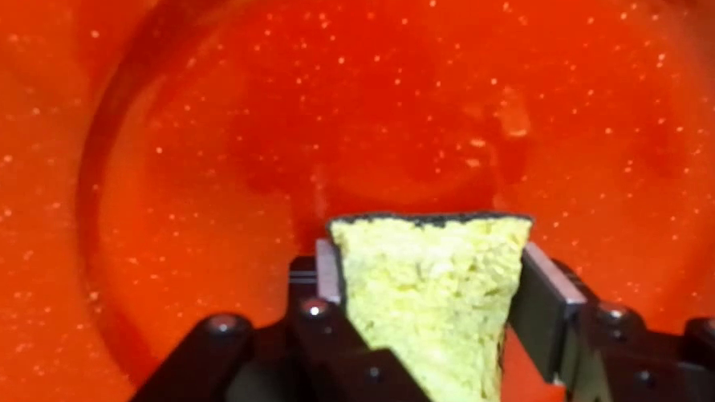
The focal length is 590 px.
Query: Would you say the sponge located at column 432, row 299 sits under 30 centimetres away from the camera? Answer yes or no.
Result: Yes.
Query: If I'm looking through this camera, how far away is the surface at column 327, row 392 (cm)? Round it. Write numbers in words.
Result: Ten centimetres.
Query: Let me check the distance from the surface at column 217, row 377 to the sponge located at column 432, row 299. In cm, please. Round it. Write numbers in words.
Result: Seven centimetres.
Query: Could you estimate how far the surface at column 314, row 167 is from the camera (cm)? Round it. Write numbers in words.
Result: Sixteen centimetres.
